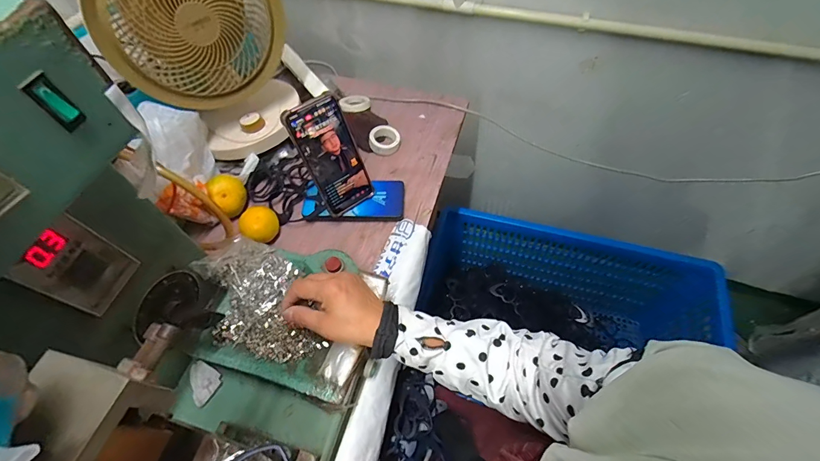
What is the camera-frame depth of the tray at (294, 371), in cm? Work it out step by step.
Edges: (188, 351), (364, 351)
Actual span across the view ~ 20.6 cm
Span in pixels = 364 - 188 = 176 px
Focal length ~ 360 px
Distance = focal length * actual span / span in pixels = 360 * 20.6 / 176 = 42.1 cm
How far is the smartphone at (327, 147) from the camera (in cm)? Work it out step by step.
Edges: (304, 102), (358, 204)
Actual span across the view ~ 16.4 cm
Span in pixels = sqrt((358 - 304)**2 + (204 - 102)**2) = 115 px
Distance = focal length * actual span / span in pixels = 360 * 16.4 / 115 = 51.3 cm
